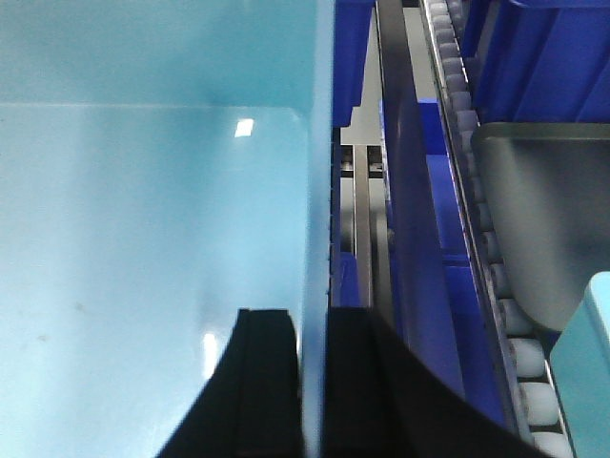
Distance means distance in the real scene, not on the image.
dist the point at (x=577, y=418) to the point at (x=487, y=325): 92 mm
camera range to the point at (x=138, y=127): 229 mm
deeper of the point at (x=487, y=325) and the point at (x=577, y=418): the point at (x=487, y=325)
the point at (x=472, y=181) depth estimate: 480 mm
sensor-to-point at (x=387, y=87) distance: 550 mm
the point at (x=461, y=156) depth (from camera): 509 mm
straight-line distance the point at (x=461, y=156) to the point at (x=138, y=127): 375 mm
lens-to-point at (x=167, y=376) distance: 209 mm
